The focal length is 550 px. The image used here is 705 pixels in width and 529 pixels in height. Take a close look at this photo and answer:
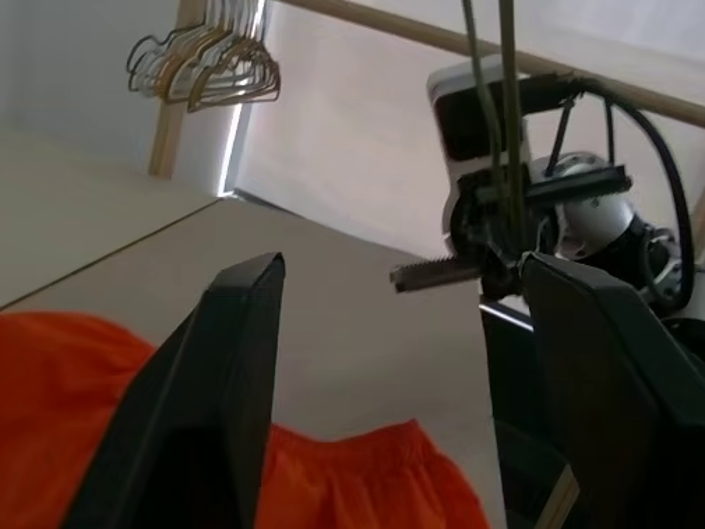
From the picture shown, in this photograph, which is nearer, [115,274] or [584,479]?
[584,479]

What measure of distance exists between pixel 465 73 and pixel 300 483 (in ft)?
0.779

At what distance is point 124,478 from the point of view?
0.064 meters

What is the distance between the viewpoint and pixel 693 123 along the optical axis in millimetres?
704

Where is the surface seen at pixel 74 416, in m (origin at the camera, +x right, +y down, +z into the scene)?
(-0.152, 0.083, 0.301)

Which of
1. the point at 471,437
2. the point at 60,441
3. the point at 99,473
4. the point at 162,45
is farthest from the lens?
the point at 162,45

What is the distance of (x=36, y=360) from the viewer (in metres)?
0.307

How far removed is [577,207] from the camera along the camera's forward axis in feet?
1.178

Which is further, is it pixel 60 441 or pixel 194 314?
pixel 60 441

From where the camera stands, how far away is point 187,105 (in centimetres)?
69.7

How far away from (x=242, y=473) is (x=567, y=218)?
0.338 m

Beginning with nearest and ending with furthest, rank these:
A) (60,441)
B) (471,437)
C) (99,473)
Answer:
(99,473), (60,441), (471,437)

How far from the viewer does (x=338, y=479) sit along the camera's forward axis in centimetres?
32.3

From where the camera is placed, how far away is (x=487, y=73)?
0.276 meters

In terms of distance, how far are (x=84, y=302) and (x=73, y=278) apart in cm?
4.5

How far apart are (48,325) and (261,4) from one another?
700 mm

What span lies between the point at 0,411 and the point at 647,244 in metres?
0.399

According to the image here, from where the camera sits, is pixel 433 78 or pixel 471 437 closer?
pixel 433 78

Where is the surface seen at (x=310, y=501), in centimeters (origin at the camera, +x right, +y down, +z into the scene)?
(-2.2, 12.7, 29.8)

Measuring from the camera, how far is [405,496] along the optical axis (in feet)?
1.053

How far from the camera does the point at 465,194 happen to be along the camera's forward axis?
0.933ft

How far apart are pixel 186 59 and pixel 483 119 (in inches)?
21.82

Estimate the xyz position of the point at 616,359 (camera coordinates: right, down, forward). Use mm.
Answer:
(34, 12, 71)
